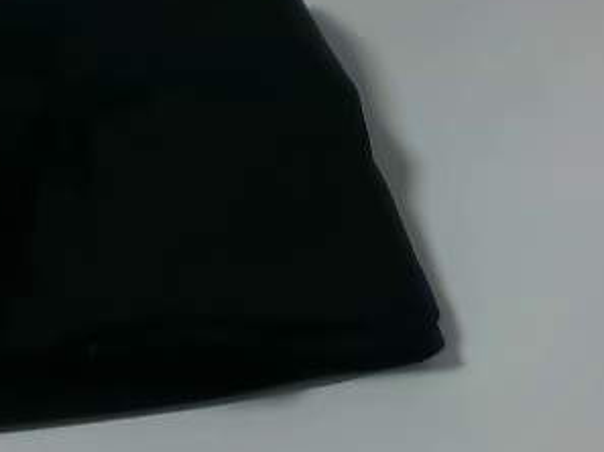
Prompt: Please determine how far apart the surface at (102, 273) and the surface at (495, 23) are. Roughly is fine. Say it as you would aloud.
Response: Two hundred thirty-four millimetres

Prompt: If I'm looking through this camera, how far away is the surface at (29, 312)? Roughly is fine. Say it as you would aloud.
Response: Four hundred sixty millimetres

Prompt: how much farther is the surface at (546, 60) compared to the surface at (78, 308)
Roughly is fine. Say it as you would aloud.
Response: One hundred eleven millimetres

Prompt: From where this photo was taken, how far away is the surface at (102, 273)? Roughly is fine. Say it as you would aloud.
Response: Four hundred sixty-nine millimetres

Prompt: Checking: how far is the surface at (293, 404) from my camera right now? Roughly is fine. Say it as you would aloud.
Response: Four hundred forty-three millimetres

Prompt: Depth of the surface at (452, 25) from the viewer? Roughly is fine. Say it as you would aloud.
Response: Five hundred eighty-eight millimetres

Prompt: How far do you reckon the surface at (78, 308) is from the surface at (29, 312)? Roughly is fine. Say it as you would aloud.
Response: Eighteen millimetres

Prompt: Quick one: depth of the surface at (495, 23)? Roughly is fine. Say it as you would aloud.
Response: Five hundred ninety millimetres

